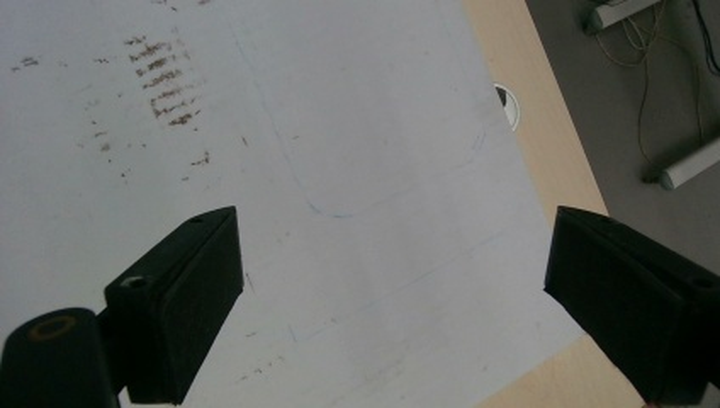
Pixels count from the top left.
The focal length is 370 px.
Prompt: Let me know the depth of point column 471, row 339. I need it in centimeters.
Response: Approx. 31.7 centimeters

Prompt: How far away from the viewer does point column 495, row 90 sit in centimeters?
Response: Approx. 33.8 centimeters

Prompt: Which is the more distant of point column 590, row 310 and point column 396, row 136?
Response: Point column 396, row 136

Prompt: Can you see whether point column 184, row 271 or point column 455, row 29 is farther from the camera?
Response: Point column 455, row 29

Prompt: what is distance of point column 174, row 162 to the camera
I need it in centimeters.
Response: Approx. 27.0 centimeters

